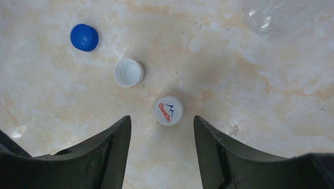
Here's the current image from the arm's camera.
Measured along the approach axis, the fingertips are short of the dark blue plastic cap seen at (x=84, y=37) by 9.4 centimeters.
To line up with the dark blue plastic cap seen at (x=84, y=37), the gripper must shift left.
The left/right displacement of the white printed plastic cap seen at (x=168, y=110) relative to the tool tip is 0.6 centimeters to the right.
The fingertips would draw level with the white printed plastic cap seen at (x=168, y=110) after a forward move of 2.5 centimeters.
